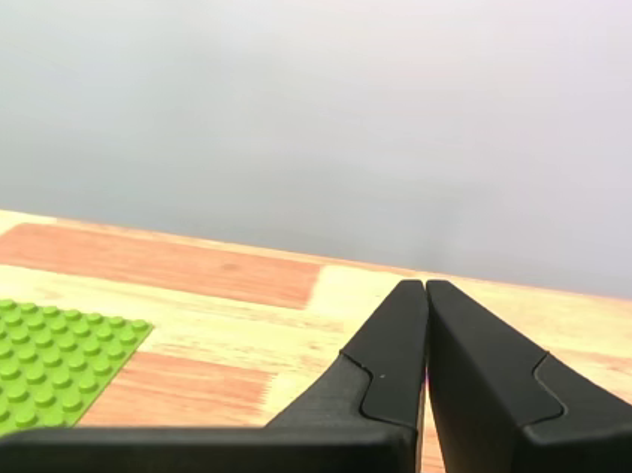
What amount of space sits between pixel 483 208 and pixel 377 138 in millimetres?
228

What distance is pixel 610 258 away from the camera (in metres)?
1.01

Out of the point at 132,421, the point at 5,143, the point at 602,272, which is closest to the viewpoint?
the point at 132,421

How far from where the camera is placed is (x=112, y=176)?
115.5 centimetres

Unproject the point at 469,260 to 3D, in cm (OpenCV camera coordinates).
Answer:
(28.6, 4.4, 107.9)

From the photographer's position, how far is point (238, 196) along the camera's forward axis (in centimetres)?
112.2

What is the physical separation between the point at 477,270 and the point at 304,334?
71.8cm

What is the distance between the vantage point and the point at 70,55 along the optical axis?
3.508 ft

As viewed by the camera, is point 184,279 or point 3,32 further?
point 3,32

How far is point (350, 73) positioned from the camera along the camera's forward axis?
38.61 inches

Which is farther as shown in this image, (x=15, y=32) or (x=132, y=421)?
(x=15, y=32)

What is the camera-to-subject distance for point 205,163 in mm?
1107

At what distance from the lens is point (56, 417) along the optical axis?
35.1 cm

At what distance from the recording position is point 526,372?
0.07 m

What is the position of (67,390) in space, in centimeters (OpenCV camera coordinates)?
(-14.6, 9.1, 37.1)

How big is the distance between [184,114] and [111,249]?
0.59m

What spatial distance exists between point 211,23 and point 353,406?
102.0 centimetres

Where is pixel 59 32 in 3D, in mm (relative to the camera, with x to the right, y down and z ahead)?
(-447, -359, 1055)

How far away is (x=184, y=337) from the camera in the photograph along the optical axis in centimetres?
42.6

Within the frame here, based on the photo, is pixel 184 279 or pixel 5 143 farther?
pixel 5 143

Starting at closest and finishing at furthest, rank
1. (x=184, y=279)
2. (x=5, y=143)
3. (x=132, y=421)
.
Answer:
(x=132, y=421) < (x=184, y=279) < (x=5, y=143)

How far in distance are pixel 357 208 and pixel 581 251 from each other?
0.41 metres

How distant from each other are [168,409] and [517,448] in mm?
330
